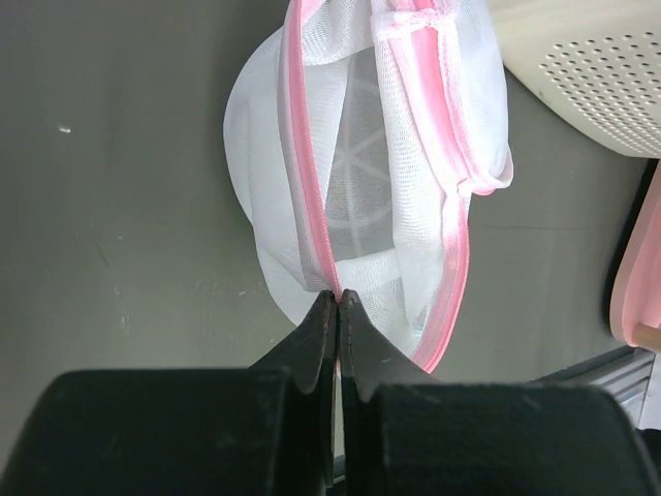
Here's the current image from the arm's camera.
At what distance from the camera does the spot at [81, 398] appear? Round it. About 3 cm.
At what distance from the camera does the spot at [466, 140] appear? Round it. About 20 cm.
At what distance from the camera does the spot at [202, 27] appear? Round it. About 20 cm.
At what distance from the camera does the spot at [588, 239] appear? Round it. About 47 cm.
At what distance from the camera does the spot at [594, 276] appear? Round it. About 50 cm.
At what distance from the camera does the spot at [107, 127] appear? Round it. About 19 cm.
